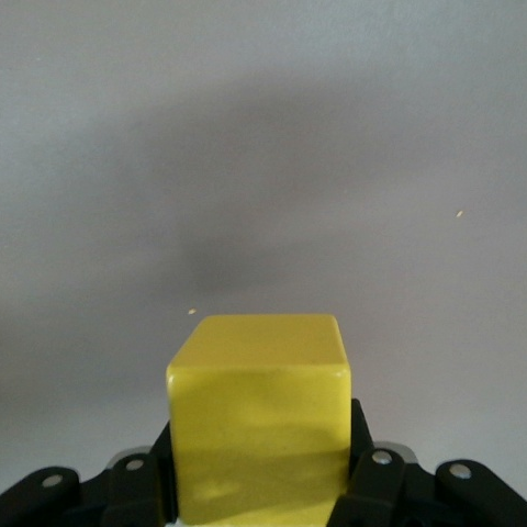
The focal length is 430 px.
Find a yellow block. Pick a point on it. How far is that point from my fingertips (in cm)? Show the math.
Where the fingertips would meet: at (269, 419), depth ≈ 16.4 cm
Yellow block: at (258, 383), depth ≈ 11.1 cm
Ahead = object depth - fingertip depth = 11.1 - 16.4 = -5.3 cm
Right of the fingertips ≈ 0.1 cm
Down from the fingertips ≈ -2.9 cm
Distance = √(ahead² + right² + down²) = √((-5.3)² + 0.1² + (-2.9)²) = 6.0 cm
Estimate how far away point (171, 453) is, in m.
0.121
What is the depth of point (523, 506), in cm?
9.3
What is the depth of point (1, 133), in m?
0.329
